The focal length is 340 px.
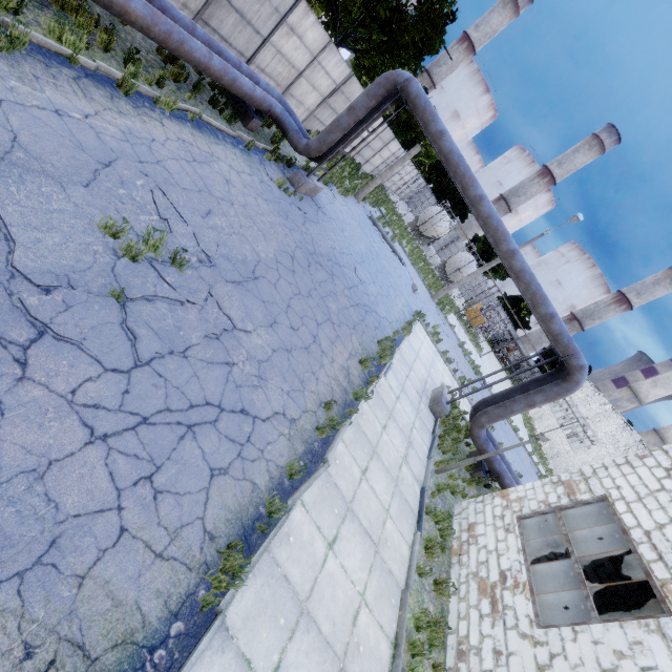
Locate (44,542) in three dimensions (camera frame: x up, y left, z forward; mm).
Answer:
(-1828, 2581, 2977)

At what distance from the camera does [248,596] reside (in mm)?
4152

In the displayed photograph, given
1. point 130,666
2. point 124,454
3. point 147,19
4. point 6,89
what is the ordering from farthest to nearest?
point 147,19 → point 6,89 → point 124,454 → point 130,666

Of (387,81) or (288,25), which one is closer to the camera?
(387,81)

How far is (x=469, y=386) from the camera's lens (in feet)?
71.1

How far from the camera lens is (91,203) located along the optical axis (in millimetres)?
5090

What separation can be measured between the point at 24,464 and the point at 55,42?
765cm

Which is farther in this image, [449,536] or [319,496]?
[449,536]

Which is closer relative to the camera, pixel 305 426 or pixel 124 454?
pixel 124 454

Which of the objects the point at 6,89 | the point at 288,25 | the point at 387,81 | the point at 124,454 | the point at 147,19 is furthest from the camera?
the point at 288,25

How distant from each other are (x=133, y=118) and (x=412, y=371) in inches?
455

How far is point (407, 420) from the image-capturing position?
10.9 metres

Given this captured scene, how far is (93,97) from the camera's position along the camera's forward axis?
20.8ft

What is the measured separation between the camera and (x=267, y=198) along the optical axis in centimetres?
1045

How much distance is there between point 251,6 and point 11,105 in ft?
33.9

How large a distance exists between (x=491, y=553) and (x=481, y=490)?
5631 mm

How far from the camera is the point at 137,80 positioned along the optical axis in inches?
275

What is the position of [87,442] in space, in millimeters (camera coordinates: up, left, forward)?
(-1140, 2656, 3594)

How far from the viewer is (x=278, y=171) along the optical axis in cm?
1249

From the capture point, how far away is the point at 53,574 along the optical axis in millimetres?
2922

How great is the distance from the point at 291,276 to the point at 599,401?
135 feet

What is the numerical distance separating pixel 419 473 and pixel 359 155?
25.4 meters

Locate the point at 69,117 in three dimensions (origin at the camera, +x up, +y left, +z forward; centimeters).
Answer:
(366, 445, 561)
